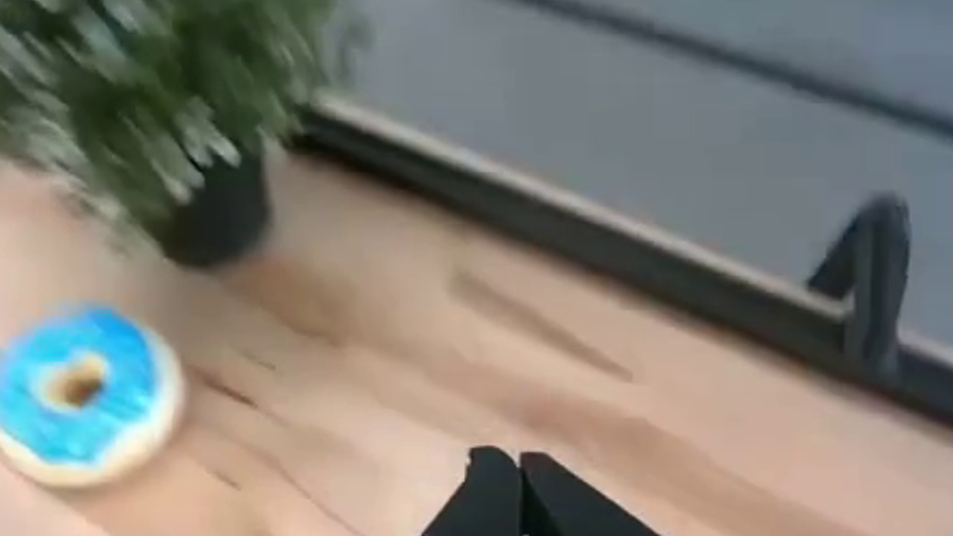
the tiny blue donut at [87, 384] lateral offset from jaws: Left 171 millimetres.
the plant pot at [220, 222] lateral offset from jaws: Left 122 millimetres.
camera depth of the plant pot at [220, 222]: 337 millimetres.
fingertip plane to the tiny blue donut at [87, 384]: 187 millimetres.
